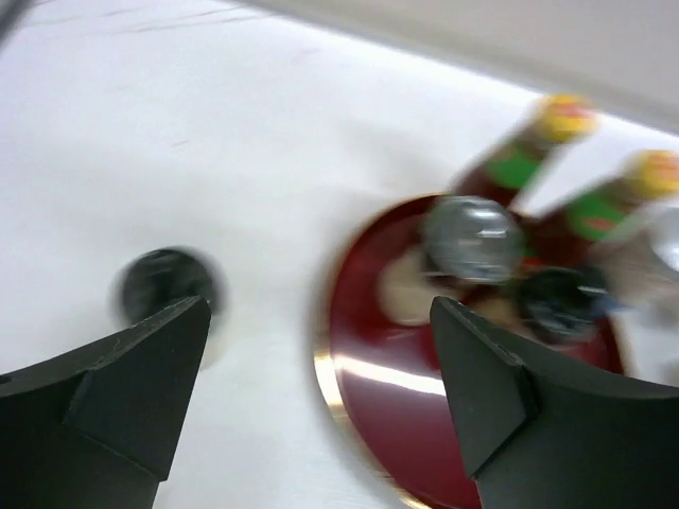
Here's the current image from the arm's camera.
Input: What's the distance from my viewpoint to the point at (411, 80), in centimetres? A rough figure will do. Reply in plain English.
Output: Measured from the camera, the point at (411, 80) is 51 cm away.
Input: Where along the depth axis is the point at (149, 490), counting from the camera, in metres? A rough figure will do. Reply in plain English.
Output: The distance from the camera to the point at (149, 490) is 0.10 m.
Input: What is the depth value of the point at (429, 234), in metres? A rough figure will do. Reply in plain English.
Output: The distance from the camera to the point at (429, 234) is 0.27 m.
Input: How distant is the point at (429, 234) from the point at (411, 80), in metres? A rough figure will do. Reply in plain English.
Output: The real-world distance between the point at (411, 80) and the point at (429, 234) is approximately 0.32 m.
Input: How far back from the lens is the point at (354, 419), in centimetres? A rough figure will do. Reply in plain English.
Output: The z-distance from the camera to the point at (354, 419) is 34 cm.
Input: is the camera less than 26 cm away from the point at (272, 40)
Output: no
